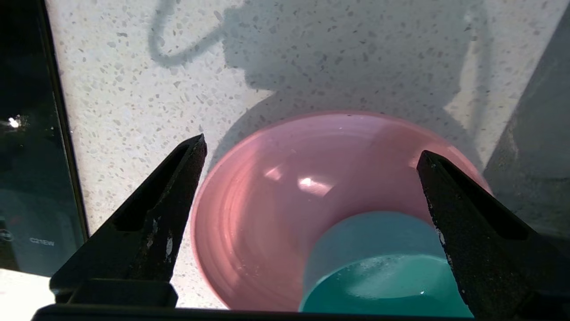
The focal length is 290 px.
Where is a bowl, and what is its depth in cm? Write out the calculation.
Pixel: (321, 168)
Opposite edges: (200, 269), (423, 128)
Span in pixels = √((423 - 200)² + (269 - 128)²) = 264 px
Actual span ≈ 16.3 cm
Distance = focal length · actual span / span in pixels = 290 · 16.3 / 264 = 17.9 cm
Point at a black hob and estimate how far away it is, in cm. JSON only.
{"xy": [42, 217], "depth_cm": 22.9}
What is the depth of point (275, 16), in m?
0.149
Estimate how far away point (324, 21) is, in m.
0.148
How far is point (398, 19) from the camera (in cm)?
14.5
